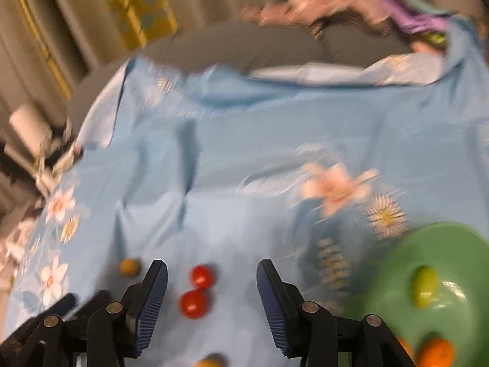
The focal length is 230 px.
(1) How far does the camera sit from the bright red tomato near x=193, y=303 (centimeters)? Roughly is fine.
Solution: 22 cm
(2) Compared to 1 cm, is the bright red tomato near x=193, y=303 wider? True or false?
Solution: true
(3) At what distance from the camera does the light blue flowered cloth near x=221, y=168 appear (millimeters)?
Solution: 359 mm
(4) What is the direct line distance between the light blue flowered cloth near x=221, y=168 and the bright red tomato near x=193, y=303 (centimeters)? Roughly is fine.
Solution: 22 cm
